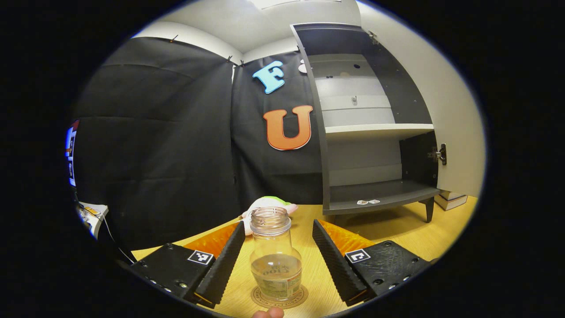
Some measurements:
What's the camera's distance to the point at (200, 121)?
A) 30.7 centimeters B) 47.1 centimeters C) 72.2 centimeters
C

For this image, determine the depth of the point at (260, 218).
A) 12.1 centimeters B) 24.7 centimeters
A

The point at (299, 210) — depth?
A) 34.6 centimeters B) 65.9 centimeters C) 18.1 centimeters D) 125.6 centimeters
B

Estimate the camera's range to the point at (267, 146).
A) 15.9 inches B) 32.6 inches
B

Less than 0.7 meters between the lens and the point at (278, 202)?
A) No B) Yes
B

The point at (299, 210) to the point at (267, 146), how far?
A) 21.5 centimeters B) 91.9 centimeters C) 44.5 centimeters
C

